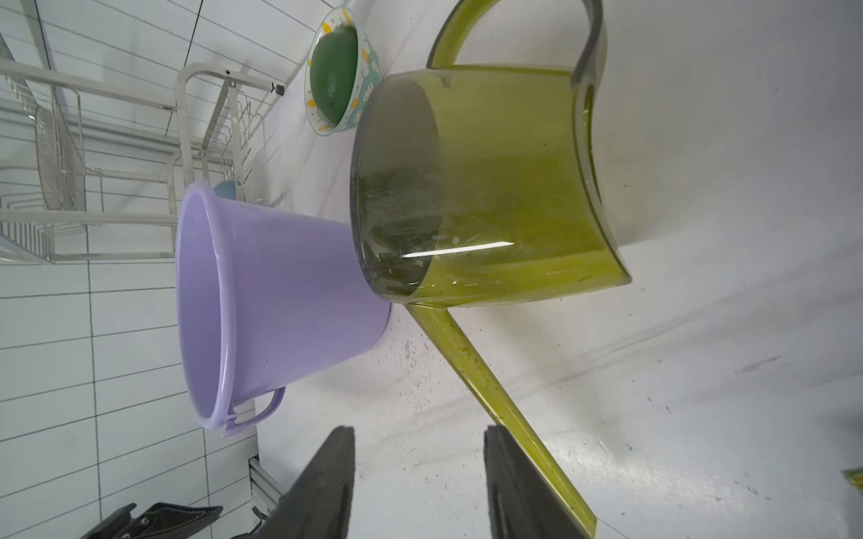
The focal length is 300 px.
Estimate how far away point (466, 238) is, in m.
0.174
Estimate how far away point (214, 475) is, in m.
0.697
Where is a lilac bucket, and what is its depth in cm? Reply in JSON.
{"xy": [280, 309], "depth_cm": 24.4}
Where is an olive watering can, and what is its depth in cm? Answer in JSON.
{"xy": [478, 219], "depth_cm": 16.8}
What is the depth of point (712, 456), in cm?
16.9
